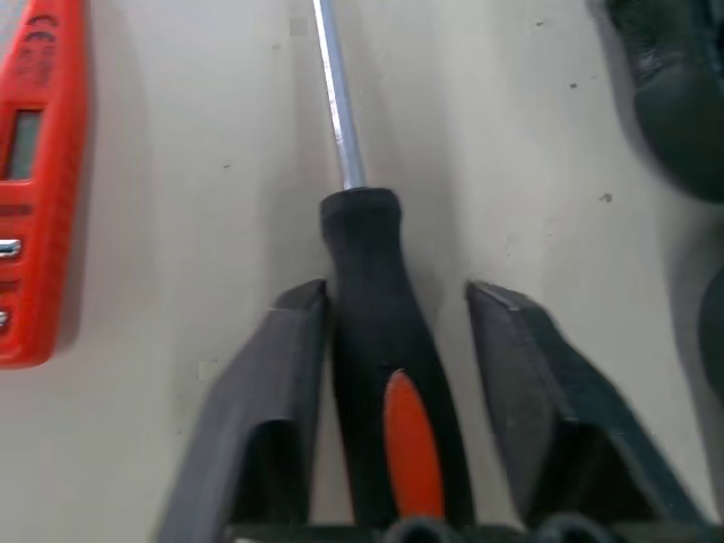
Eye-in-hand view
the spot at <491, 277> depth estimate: 11.1 cm
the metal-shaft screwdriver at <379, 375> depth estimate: 8.3 cm
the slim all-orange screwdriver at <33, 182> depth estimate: 9.2 cm
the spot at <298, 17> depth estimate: 12.2 cm
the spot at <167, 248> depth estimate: 10.4 cm
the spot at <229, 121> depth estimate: 11.4 cm
